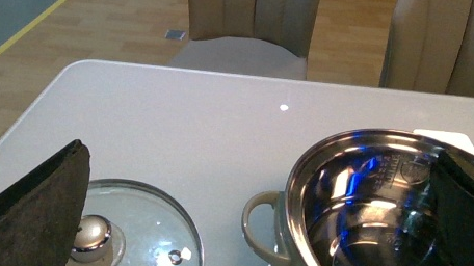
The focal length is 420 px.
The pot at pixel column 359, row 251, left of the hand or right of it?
right
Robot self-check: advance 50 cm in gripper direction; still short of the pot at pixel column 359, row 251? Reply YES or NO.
NO
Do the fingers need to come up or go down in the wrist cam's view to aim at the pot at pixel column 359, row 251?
down
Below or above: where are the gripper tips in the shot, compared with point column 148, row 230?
above
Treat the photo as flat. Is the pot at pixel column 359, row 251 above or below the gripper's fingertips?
below
